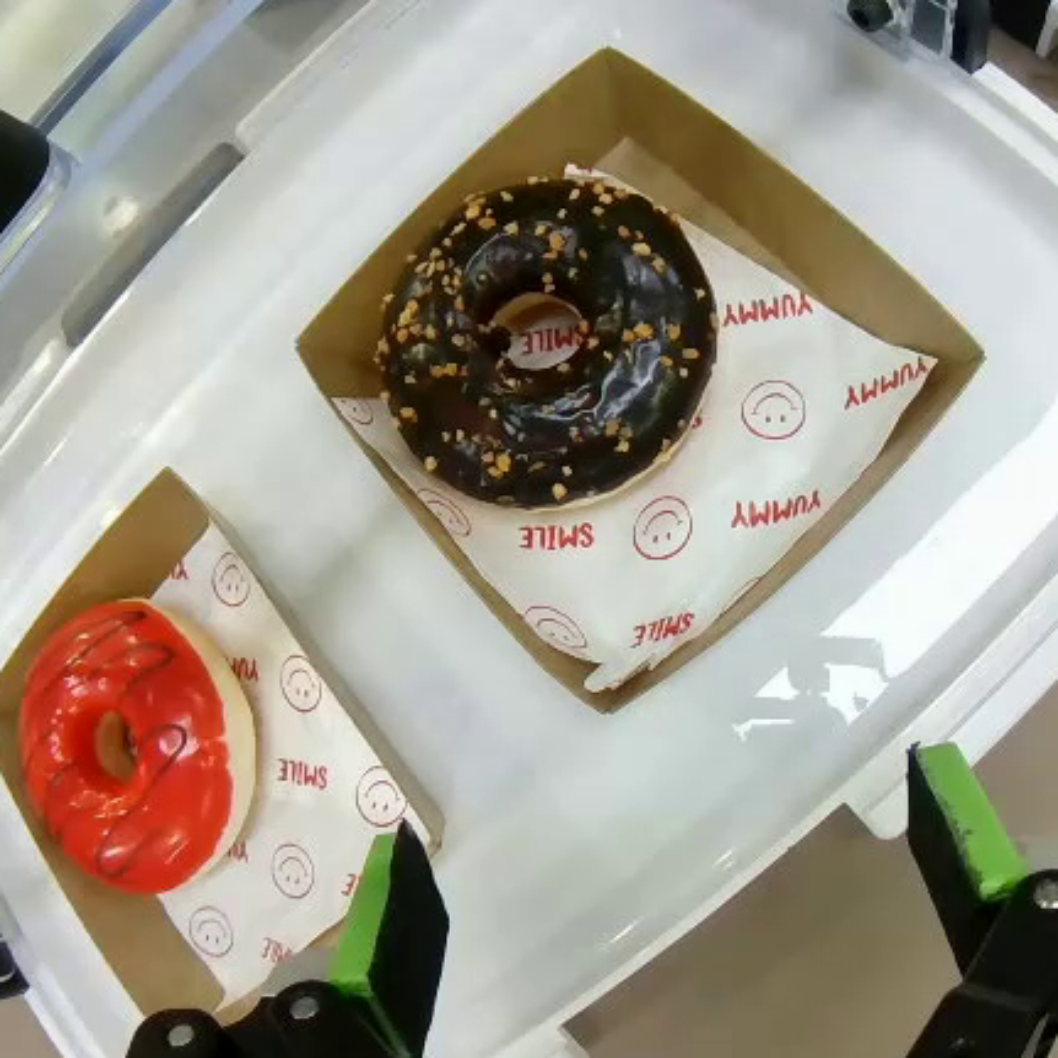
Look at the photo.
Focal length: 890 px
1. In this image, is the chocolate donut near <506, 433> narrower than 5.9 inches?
yep
